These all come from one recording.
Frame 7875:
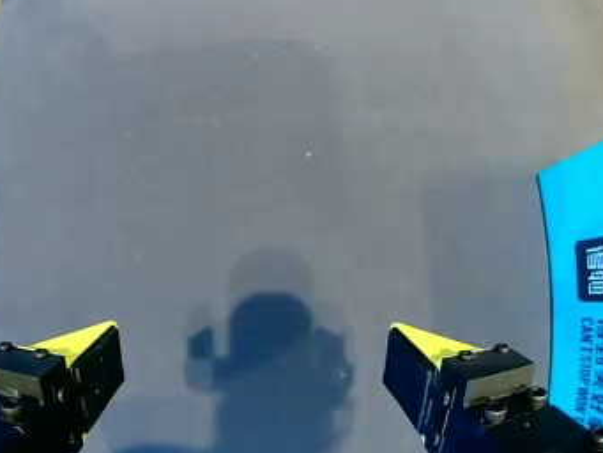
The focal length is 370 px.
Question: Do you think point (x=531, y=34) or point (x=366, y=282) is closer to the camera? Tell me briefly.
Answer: Should be point (x=366, y=282).

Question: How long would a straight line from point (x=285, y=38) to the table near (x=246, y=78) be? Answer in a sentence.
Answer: The distance is about 2.4 inches.

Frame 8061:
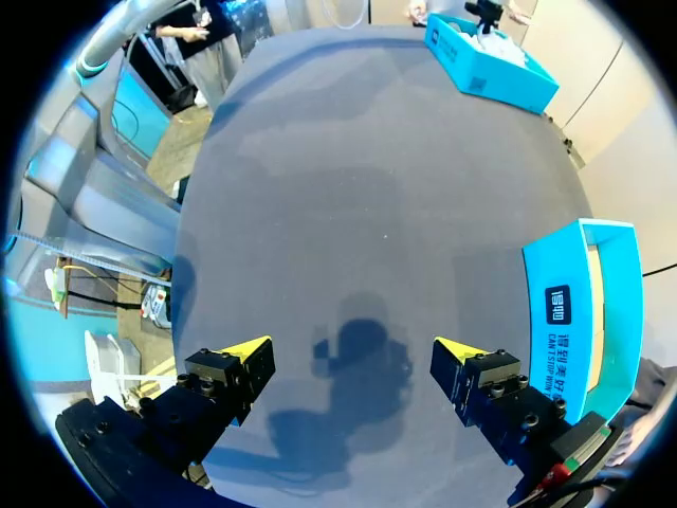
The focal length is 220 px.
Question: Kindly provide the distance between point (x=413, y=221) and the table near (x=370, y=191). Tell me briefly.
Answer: Roughly 3.2 inches.

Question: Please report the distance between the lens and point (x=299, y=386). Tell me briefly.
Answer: About 11.0 inches from the camera.

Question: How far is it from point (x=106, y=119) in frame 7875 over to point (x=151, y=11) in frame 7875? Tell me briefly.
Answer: Approximately 5.3 inches.

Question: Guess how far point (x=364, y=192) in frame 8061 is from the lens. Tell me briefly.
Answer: Maybe 13.3 inches.

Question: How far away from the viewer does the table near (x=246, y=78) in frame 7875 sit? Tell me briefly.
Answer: 12.8 inches or so.

